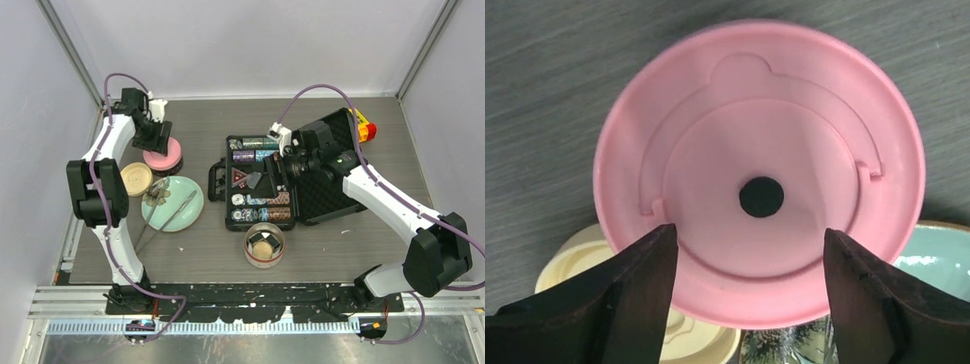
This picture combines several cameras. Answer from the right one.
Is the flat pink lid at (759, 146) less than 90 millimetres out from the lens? No
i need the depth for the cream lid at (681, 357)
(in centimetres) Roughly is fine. Around 26 centimetres
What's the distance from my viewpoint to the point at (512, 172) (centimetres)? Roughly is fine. Around 23 centimetres
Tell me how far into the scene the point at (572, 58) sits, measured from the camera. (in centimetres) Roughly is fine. Around 20 centimetres
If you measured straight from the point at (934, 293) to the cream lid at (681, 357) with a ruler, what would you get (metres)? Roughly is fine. Around 0.21 metres
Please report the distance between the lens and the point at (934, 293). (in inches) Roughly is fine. Around 3 inches
